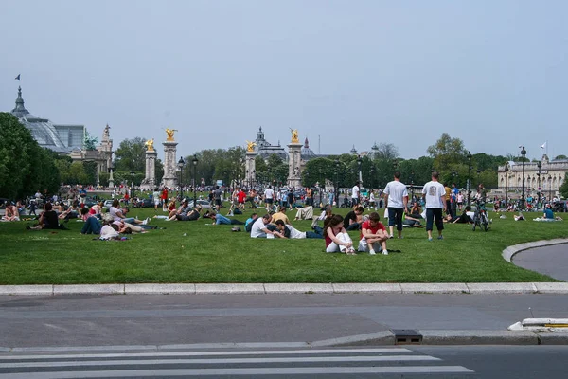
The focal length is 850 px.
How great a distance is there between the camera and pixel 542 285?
49.0ft

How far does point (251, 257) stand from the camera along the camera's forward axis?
60.2 feet

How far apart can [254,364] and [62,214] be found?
93.8ft

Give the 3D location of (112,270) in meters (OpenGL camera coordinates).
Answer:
(-3.16, -1.49, -15.65)

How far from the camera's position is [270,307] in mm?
12898

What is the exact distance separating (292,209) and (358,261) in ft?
123

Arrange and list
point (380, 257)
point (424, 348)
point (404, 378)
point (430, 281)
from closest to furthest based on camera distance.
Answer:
point (404, 378) → point (424, 348) → point (430, 281) → point (380, 257)

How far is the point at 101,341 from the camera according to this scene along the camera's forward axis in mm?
10234

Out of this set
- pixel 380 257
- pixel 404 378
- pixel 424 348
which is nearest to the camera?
pixel 404 378

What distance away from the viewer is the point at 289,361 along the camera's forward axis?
9.20m

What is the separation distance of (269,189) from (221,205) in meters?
9.90

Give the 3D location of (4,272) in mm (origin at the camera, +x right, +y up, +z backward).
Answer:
(-5022, -1487, -15258)

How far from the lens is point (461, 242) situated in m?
22.6

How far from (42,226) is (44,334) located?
17683 mm

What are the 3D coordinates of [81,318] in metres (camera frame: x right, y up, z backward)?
(-2.78, -1.78, -11.70)

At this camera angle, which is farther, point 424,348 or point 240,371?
point 424,348

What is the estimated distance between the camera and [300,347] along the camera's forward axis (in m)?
10.1

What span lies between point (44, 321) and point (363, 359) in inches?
181

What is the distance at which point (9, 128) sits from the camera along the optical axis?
7200cm

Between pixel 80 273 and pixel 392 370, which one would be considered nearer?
pixel 392 370

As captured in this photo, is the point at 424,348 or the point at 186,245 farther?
the point at 186,245

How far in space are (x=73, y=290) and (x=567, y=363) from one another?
321 inches

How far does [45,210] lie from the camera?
28.3 metres
